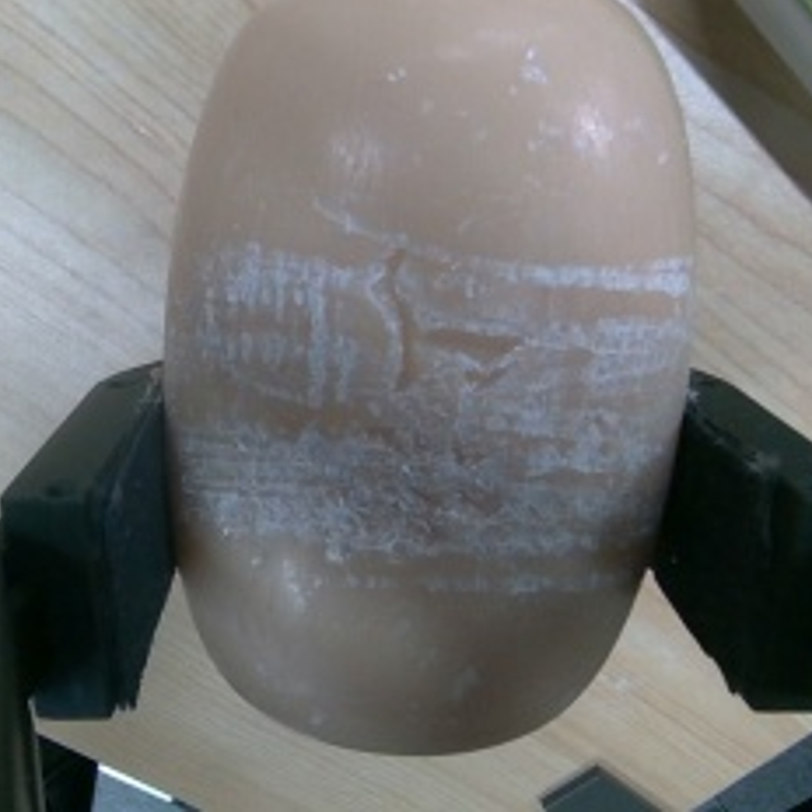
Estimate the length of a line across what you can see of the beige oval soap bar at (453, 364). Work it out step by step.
Actual size ≈ 5.1 cm
Opposite edges: (166, 364), (687, 364)
Size in pixels = 687 − 166 = 521 px
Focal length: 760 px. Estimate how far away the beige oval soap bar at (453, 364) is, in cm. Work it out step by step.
Distance from the camera = focal length × actual size ÷ size in pixels = 760 × 5.1 ÷ 521 = 7.4 cm
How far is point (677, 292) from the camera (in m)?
0.07
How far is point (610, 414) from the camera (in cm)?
7.1
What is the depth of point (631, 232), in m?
0.07
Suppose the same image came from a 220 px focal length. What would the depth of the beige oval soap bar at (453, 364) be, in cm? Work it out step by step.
Distance from the camera = focal length × actual size ÷ size in pixels = 220 × 5.1 ÷ 521 = 2.2 cm
